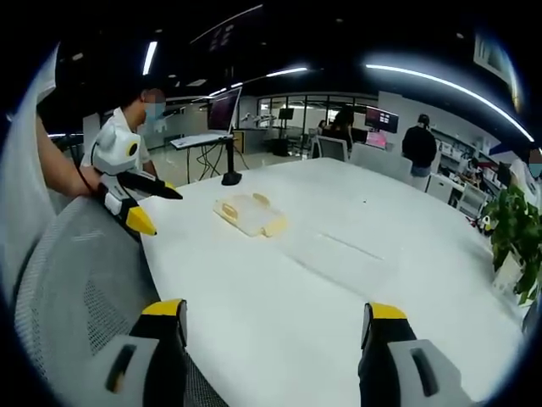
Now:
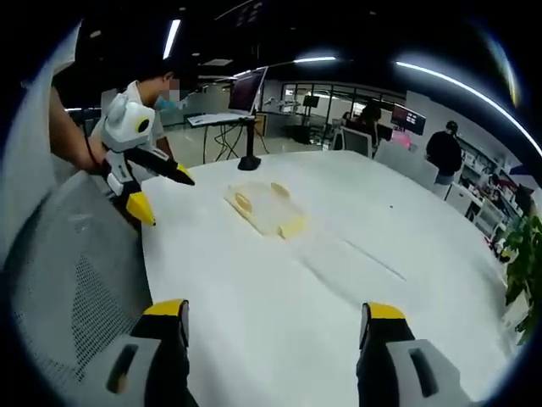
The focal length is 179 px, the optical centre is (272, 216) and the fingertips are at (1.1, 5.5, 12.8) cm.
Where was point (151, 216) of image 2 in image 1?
[151, 226]
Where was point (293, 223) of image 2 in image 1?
[276, 224]
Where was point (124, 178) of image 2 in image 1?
[121, 196]
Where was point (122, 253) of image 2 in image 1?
[128, 262]
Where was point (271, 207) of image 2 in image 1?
[255, 213]
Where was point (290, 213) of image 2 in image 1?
[272, 216]
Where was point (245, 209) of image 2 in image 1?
[231, 216]
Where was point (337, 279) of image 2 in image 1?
[320, 266]
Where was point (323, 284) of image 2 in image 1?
[307, 270]
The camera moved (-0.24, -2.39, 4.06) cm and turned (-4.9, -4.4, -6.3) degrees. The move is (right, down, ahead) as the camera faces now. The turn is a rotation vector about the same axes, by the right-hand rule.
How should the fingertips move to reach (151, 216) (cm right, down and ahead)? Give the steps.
In image 1: (151, 226)
Lens distortion: noticeable, but triangulation still works here
With the camera's turn undone = (151, 226) rotated by (4.9, 4.4, 6.3) degrees = (170, 199)
Disparity in x = 170 − 151 = 19 px
Pixels from centre = 170 − 272 = -102 px
Depth = (focal length × move right − pixels from centre × move ahead) / disparity = (179 × (-0.24) − (-102) × 4.06) / 19 = (-42.96 − (-414.12)) / 19 = 371.16 / 19 = 19.5 cm
Right of the camera ≈ -15.8 cm
Down from the camera ≈ 0.0 cm
Offset = (right, down, depth) − fingertips = (-15.8, 0.0, 19.5) − (1.1, 5.5, 12.8) = (-16.9, -5.5, 6.7) cm
Between the fingers? no
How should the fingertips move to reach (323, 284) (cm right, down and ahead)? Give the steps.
In image 1: (307, 270)
Lens distortion: too large to triangulate
Depth ≈ 23.0 cm
Right of the camera ≈ 7.1 cm
Down from the camera ≈ 9.5 cm
Offset = (right, down, depth) − fingertips = (7.1, 9.5, 23.0) − (1.1, 5.5, 12.8) = (6.0, 4.0, 10.2) cm
Between the fingers? no
